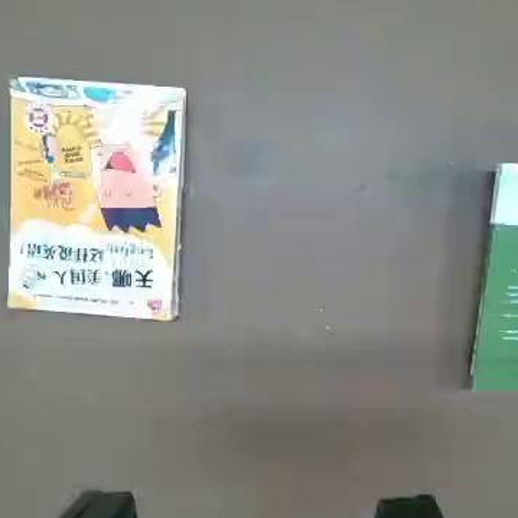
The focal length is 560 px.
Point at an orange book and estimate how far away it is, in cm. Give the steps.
Location: (94, 198)
Edge pixels: (91, 313), (98, 82)
Apparent size = √((98 - 91)² + (313 - 82)²) = 231 px
Real size ≈ 23.6 cm
Depth = focal length × real size / apparent size = 560 × 23.6 / 231 = 57.2 cm
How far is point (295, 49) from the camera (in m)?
0.579
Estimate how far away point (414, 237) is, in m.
0.610
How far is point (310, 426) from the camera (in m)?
0.643
